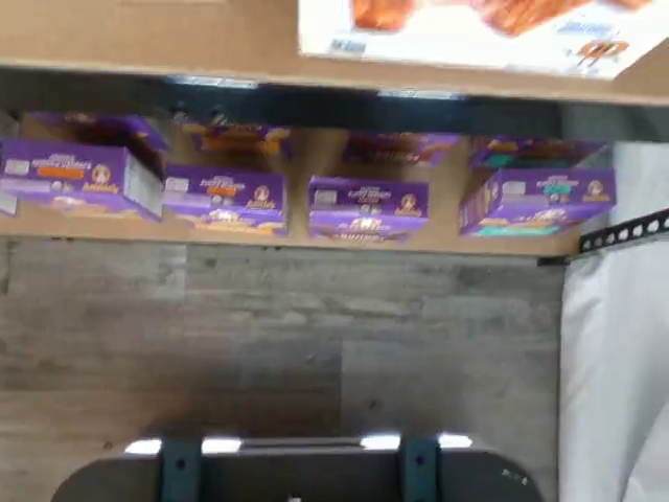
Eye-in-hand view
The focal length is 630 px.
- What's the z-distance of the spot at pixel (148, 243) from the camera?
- The distance between the lens and the spot at pixel (148, 243) is 990 millimetres.
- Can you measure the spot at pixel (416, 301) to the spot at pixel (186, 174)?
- Taking depth into account, the spot at pixel (416, 301) and the spot at pixel (186, 174) are 443 millimetres apart.
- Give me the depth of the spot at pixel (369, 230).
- Measured from the camera, the spot at pixel (369, 230) is 818 millimetres away.
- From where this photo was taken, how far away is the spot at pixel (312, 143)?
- The depth at the spot at pixel (312, 143) is 945 millimetres.
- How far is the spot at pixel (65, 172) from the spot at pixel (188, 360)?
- Taking depth into account, the spot at pixel (65, 172) and the spot at pixel (188, 360) are 373 millimetres apart.
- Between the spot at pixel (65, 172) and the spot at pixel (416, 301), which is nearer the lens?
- Of the spot at pixel (65, 172) and the spot at pixel (416, 301), the one nearer the lens is the spot at pixel (65, 172).
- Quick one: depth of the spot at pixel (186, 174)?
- The spot at pixel (186, 174) lies at roughly 724 millimetres from the camera.
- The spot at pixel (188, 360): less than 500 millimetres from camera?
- No.
